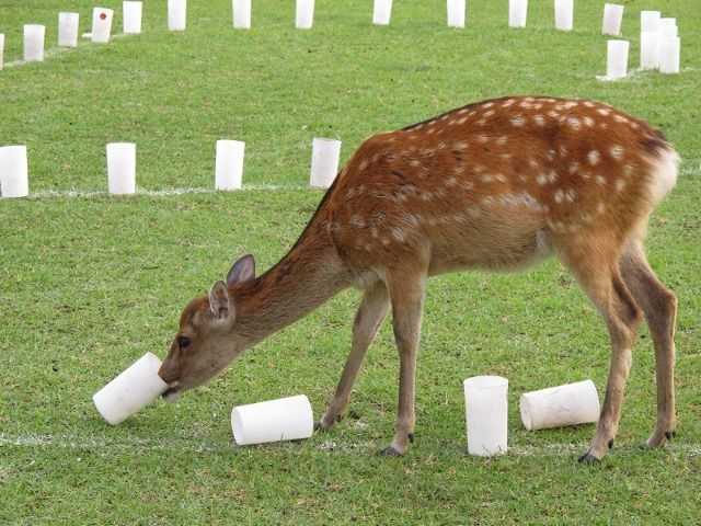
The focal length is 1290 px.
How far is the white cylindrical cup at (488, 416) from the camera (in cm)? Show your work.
Endpoints: (485, 375), (485, 456)
Actual span ≈ 37.2 cm
Span in the image = 456 - 375 = 81 px
Distance from the camera = focal length · actual span / span in the image = 1290 · 37.2 / 81 = 592.4 cm
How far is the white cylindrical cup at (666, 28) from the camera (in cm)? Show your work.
Endpoints: (658, 27), (677, 27)
Actual span ≈ 23.8 cm
Span in the image = 677 - 658 = 19 px
Distance from the camera = focal length · actual span / span in the image = 1290 · 23.8 / 19 = 1615.9 cm
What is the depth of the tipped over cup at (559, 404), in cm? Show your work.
Endpoints: (520, 413), (599, 399)
Actual span ≈ 38.7 cm
Span in the image = √((599 - 520)² + (413 - 399)²) = 80 px
Distance from the camera = focal length · actual span / span in the image = 1290 · 38.7 / 80 = 624.0 cm
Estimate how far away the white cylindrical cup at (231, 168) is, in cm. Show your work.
Endpoints: (230, 139), (228, 190)
Actual span ≈ 40.2 cm
Span in the image = √((230 - 228)² + (190 - 139)²) = 51 px
Distance from the camera = focal length · actual span / span in the image = 1290 · 40.2 / 51 = 1016.8 cm
